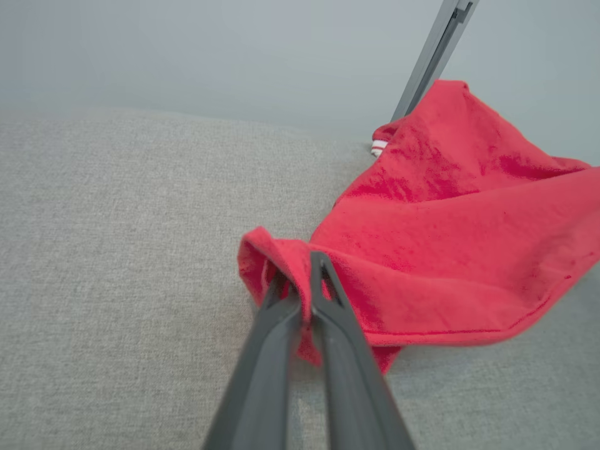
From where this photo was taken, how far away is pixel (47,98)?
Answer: 21.8 inches
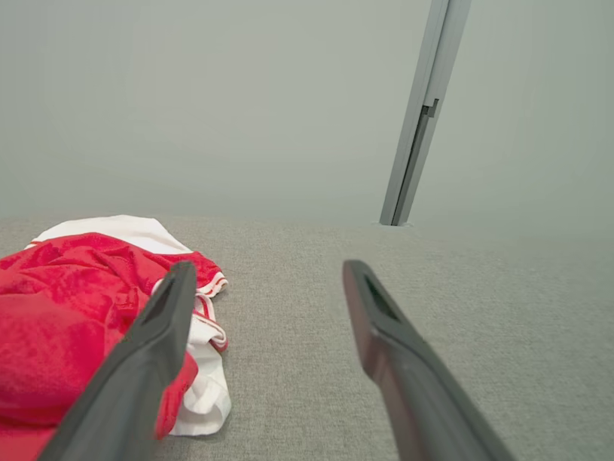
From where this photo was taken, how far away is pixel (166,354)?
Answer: 3.0 inches
